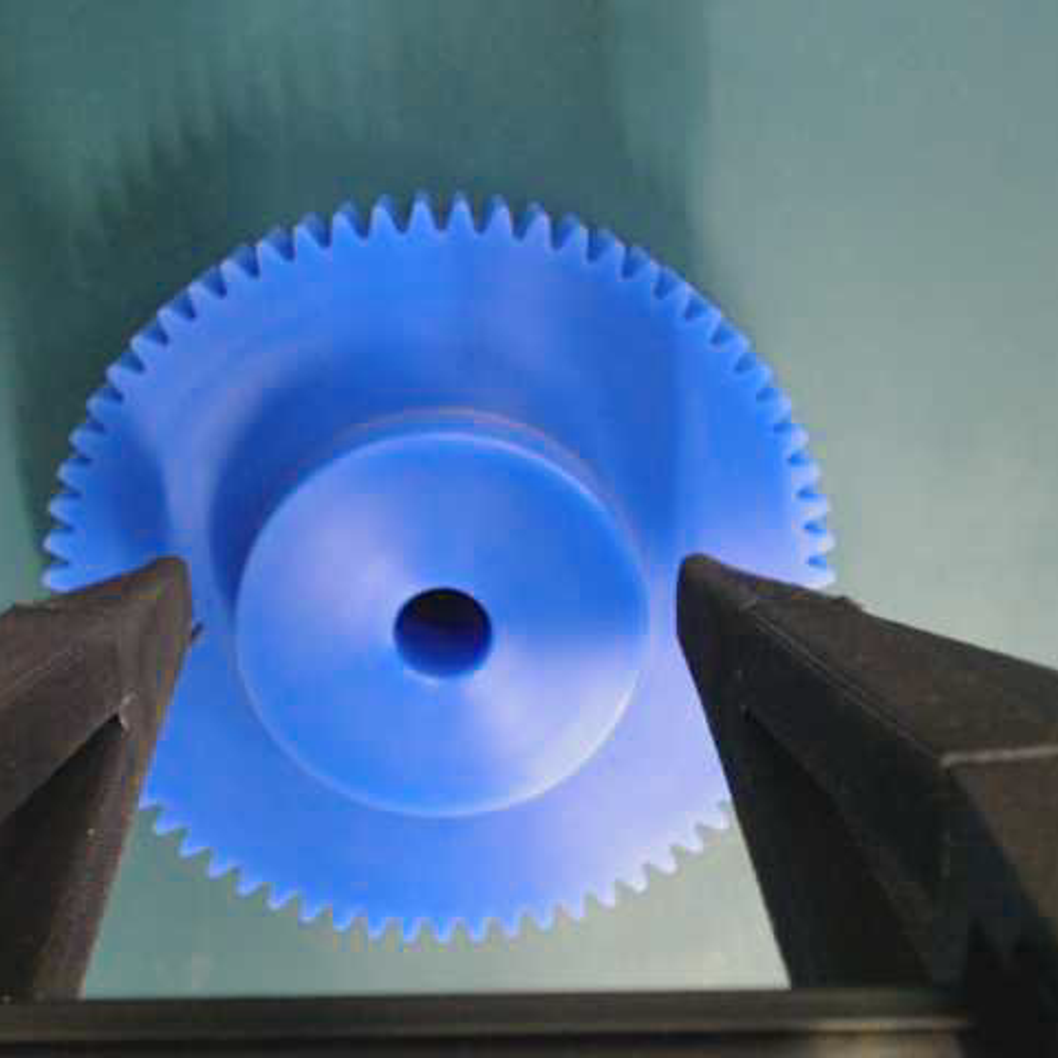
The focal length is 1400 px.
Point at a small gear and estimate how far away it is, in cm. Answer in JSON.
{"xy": [439, 635], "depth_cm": 17.9}
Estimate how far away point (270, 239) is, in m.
0.171
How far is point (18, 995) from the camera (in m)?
0.123
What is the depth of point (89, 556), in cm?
17.9
